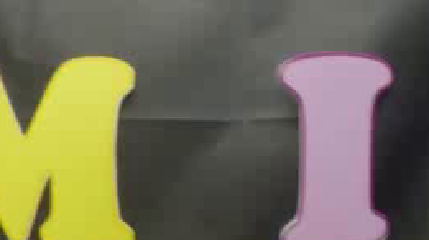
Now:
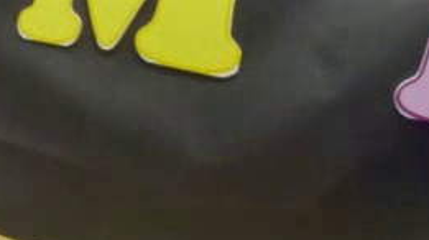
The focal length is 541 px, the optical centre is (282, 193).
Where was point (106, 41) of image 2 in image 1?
[16, 239]
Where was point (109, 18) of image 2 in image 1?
[14, 218]
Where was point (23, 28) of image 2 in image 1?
out of view
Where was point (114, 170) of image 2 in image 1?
out of view
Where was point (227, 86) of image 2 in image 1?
out of view
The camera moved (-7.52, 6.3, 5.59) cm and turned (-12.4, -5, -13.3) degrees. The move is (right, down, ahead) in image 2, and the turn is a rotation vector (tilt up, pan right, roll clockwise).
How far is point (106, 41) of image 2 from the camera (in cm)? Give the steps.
In image 1: (16, 239)
Lens distortion: too large to triangulate
Estimated depth ≈ 69.2 cm
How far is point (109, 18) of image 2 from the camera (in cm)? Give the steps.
In image 1: (14, 218)
Lens distortion: too large to triangulate
Estimated depth ≈ 68.1 cm
